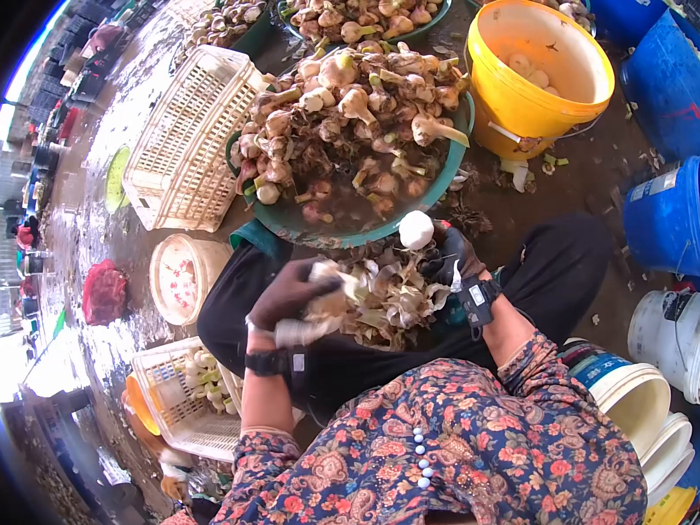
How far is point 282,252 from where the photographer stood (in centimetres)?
60.4

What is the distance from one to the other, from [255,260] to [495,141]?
2.221 ft

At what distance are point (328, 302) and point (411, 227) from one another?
165 millimetres

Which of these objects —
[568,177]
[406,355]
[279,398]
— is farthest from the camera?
[568,177]

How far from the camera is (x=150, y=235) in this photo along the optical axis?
44.15 inches

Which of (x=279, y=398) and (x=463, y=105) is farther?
(x=463, y=105)

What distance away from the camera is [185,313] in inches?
29.44

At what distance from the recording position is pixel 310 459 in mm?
189

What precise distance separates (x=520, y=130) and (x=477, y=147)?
22.3 centimetres

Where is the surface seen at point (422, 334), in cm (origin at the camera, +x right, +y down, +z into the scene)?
(19.3, 19.4, 69.0)

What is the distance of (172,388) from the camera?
81.1 centimetres

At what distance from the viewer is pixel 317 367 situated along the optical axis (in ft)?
1.204

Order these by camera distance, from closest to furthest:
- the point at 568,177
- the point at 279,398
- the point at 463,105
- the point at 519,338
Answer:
the point at 519,338
the point at 279,398
the point at 463,105
the point at 568,177

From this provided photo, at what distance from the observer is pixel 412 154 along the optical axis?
0.562 m

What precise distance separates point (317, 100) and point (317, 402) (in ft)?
1.729

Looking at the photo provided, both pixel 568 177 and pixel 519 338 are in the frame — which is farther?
pixel 568 177

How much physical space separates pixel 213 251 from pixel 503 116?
2.647 ft

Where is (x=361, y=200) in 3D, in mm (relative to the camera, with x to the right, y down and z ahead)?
(25, -139, 595)

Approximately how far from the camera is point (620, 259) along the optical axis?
48.1 centimetres

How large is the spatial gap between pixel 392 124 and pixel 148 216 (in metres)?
0.721

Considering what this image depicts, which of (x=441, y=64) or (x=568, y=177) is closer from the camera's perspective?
(x=441, y=64)

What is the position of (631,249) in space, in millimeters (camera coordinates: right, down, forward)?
(677, -35, 381)

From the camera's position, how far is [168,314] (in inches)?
26.67
